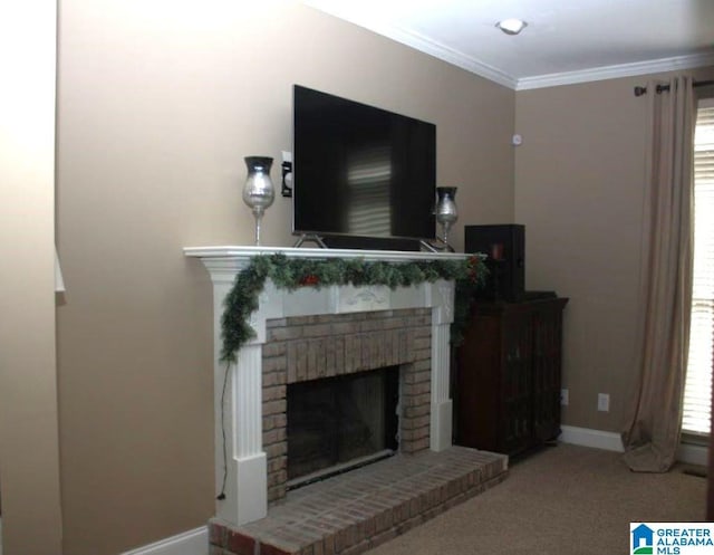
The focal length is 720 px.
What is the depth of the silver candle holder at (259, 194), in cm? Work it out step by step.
Opposite edges: (259, 155), (259, 245)
Real size: about 37.0 cm
Apparent size = 245 - 155 = 90 px
Depth = focal length * real size / apparent size = 720 * 37.0 / 90 = 296.0 cm
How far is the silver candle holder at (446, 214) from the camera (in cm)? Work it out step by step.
Opposite edges: (445, 186), (448, 250)
Real size: about 36.7 cm
Apparent size = sqrt((448 - 445)^2 + (250 - 186)^2) = 64 px
Depth = focal length * real size / apparent size = 720 * 36.7 / 64 = 412.9 cm
